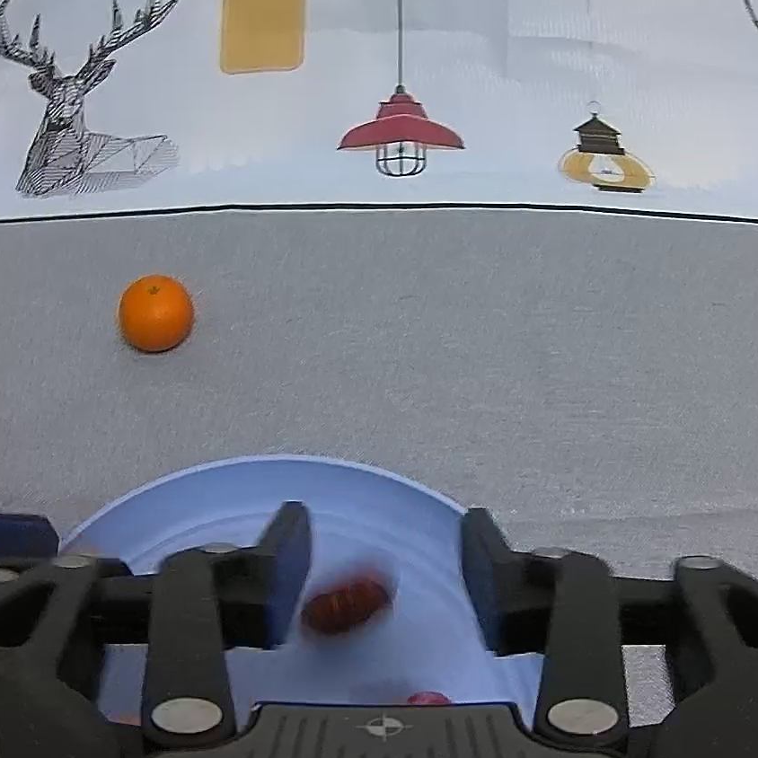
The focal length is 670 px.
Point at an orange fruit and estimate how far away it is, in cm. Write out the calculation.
Location: (155, 307)
Edges: (155, 275), (155, 351)
Apparent size = 351 - 275 = 76 px
Actual size ~ 3.8 cm
Depth = focal length * actual size / apparent size = 670 * 3.8 / 76 = 33.5 cm
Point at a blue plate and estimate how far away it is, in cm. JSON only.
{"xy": [374, 517], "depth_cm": 24.3}
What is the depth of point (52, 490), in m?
0.267
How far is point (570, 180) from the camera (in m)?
0.412
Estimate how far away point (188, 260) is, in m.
0.368
